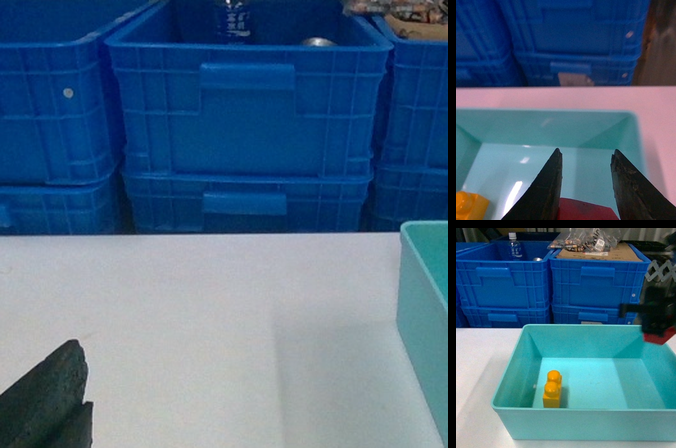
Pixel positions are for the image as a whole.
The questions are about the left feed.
Operator: The table seen at (195, 347) vs the blue box seen at (438, 358), which is nearer the lens? Use a full sentence.
Robot: Of the table seen at (195, 347) and the blue box seen at (438, 358), the camera is closer to the blue box.
Operator: depth from camera for the point at (402, 75)
Use a full sentence.
Robot: The distance from the camera to the point at (402, 75) is 0.595 m.
Operator: I need the actual distance from the point at (264, 225) to the blue box seen at (438, 358), not the on-screen one. Use a full sentence.
Robot: Going straight from the point at (264, 225) to the blue box seen at (438, 358) covers 0.333 m.
Operator: Compute the depth of the point at (193, 229) in camera coordinates. Use a full sentence.
Robot: The point at (193, 229) lies at roughly 0.672 m from the camera.
